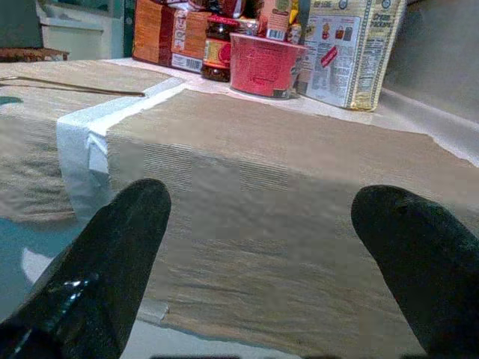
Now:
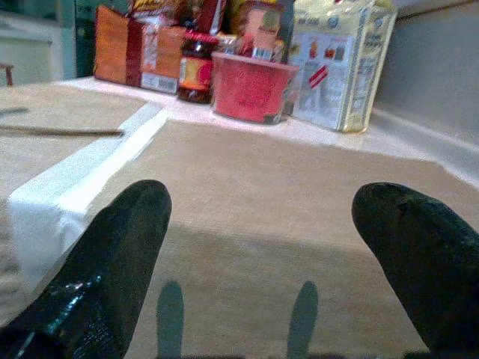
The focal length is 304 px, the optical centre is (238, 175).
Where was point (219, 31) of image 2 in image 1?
[242, 15]
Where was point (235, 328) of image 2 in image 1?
[212, 235]
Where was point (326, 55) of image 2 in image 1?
[336, 36]
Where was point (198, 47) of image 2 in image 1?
[221, 29]
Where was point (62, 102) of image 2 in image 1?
[102, 72]
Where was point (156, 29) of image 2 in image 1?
[186, 13]
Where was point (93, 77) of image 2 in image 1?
[131, 57]
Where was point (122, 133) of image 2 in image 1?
[144, 94]
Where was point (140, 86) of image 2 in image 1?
[170, 66]
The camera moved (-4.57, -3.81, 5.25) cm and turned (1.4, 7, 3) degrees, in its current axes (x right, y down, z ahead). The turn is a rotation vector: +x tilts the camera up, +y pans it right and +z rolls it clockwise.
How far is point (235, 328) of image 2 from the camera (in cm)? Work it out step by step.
Match in image 1: (212, 235)
Lens distortion: small
Without the rotation = (212, 235) rotated by (-1.4, -7, -3) degrees = (177, 246)
Disparity in y = 246 - 328 = -82 px
Pixels from centre = 246 - 175 = 71 px
Depth = (focal length · move down - pixels from centre · move ahead) / disparity = (304 · (-3.81) - 71 · 5.25) / (-82) = (-1158.24 - 372.75) / (-82) = -1530.99 / (-82) = 18.7 cm
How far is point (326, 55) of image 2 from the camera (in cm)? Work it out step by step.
Match in image 1: (336, 36)
Lens distortion: small
Without the rotation = (336, 36) rotated by (-1.4, -7, -3) degrees = (289, 45)
Disparity in x = 289 - 326 = -37 px
Pixels from centre = 289 - 238 = 51 px
Depth = (focal length · move right - pixels from centre · move ahead) / disparity = (304 · (-4.57) - 51 · 5.25) / (-37) = (-1389.28 - 267.75) / (-37) = -1657.03 / (-37) = 44.8 cm
